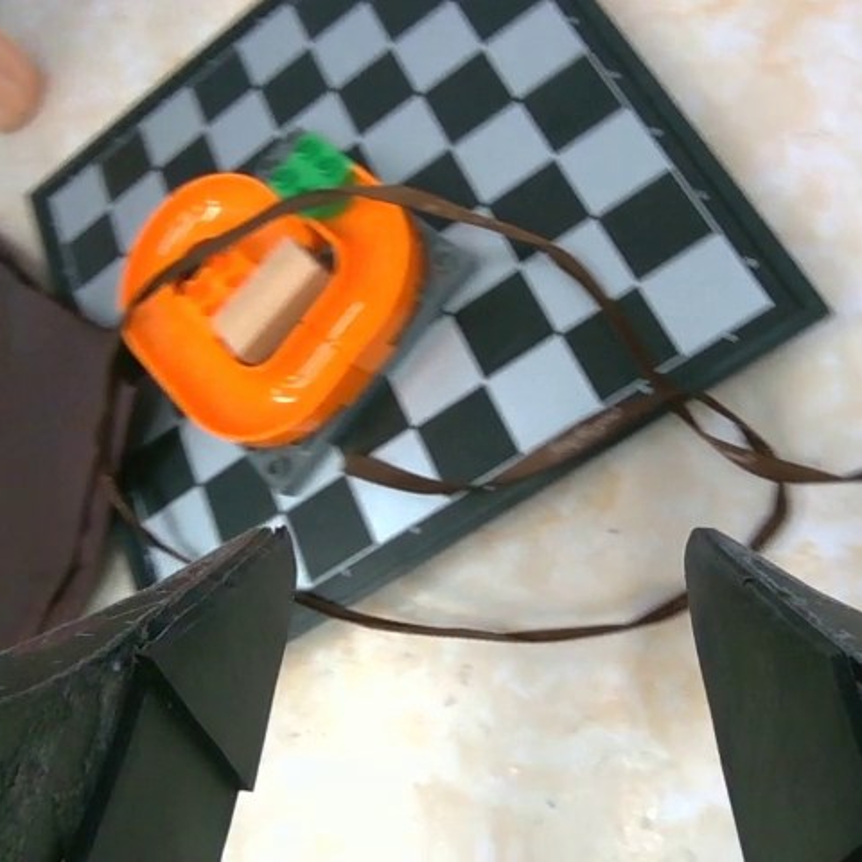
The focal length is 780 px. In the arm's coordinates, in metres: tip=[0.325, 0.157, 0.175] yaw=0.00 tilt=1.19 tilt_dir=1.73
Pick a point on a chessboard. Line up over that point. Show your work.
Chessboard: pixel (494, 103)
Where the gripper would land: (648, 604)
Offset right in the picture ≈ -0.050 m
Offset up in the picture ≈ 0.216 m
Picture right, in the arm's axes = (cos(yaw), sin(yaw)) = (cos(0.00), sin(0.00)) = (1.000, 0.000)
Picture up, in the arm's axes = (-sin(yaw), cos(yaw)) = (0.000, 1.000)
Move = offset right × picture right + offset up × picture up = -0.050 × (1.000, 0.000) + 0.216 × (0.000, 1.000) = (-0.050, 0.216) m
Target = tip + move = (0.325, 0.157) + (-0.050, 0.216) = (0.275, 0.373) m
Length of the move = √((-0.050)² + 0.216²) = 0.222 m
Already lined up (within 0.02 m)? 0.222 ≥ 0.02, so no
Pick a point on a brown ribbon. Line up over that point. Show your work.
Brown ribbon: pixel (753, 457)
Where the gripper would land: (648, 604)
Offset right in the picture ≈ 0.044 m
Offset up in the picture ≈ 0.047 m
Picture right, in the arm's axes = (cos(yaw), sin(yaw)) = (cos(0.00), sin(0.00)) = (1.000, 0.000)
Picture up, in the arm's axes = (-sin(yaw), cos(yaw)) = (0.000, 1.000)
Move = offset right × picture right + offset up × picture up = 0.044 × (1.000, 0.000) + 0.047 × (0.000, 1.000) = (0.044, 0.047) m
Target = tip + move = (0.325, 0.157) + (0.044, 0.047) = (0.369, 0.204) m
Length of the move = √(0.044² + 0.047²) = 0.064 m
Already lined up (within 0.02 m)? 0.064 ≥ 0.02, so no
